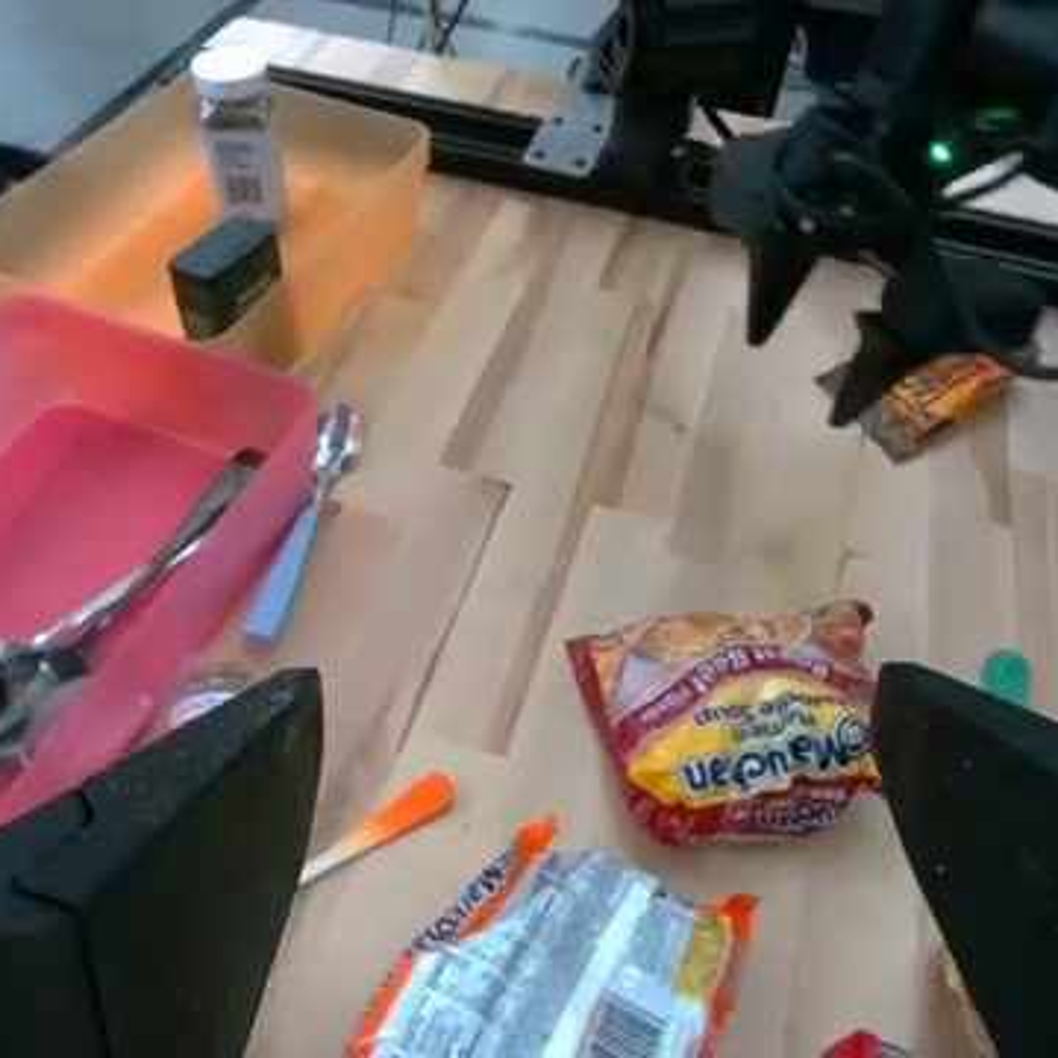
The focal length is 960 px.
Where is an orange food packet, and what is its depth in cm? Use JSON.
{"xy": [568, 965], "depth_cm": 32.5}
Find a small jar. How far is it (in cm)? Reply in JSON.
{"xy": [227, 69], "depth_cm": 57.7}
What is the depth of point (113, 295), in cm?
59.7
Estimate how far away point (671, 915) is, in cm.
34.4
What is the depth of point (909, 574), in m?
0.490
